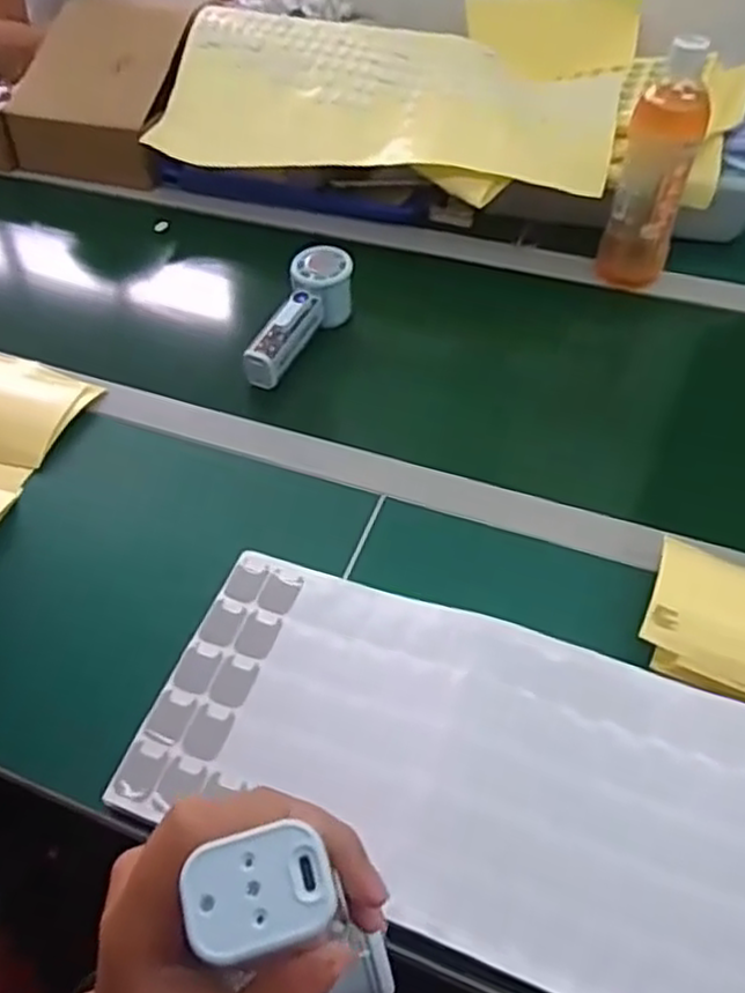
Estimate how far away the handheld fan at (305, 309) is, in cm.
73.4
